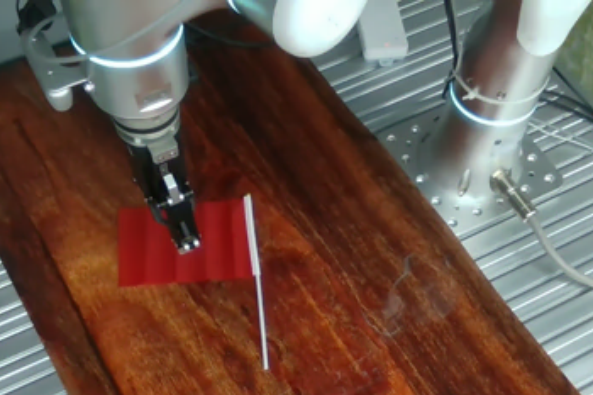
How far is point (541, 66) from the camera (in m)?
0.991
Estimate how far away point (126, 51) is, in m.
0.666
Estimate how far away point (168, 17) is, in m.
0.666
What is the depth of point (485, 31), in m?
0.980
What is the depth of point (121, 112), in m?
0.736
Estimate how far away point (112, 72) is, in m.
0.700
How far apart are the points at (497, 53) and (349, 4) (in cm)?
40.6
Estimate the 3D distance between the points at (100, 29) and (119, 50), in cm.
2.5
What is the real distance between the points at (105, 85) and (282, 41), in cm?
17.5
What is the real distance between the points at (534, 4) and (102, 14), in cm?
50.4
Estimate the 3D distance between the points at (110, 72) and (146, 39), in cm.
5.6
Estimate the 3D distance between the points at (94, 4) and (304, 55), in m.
0.174
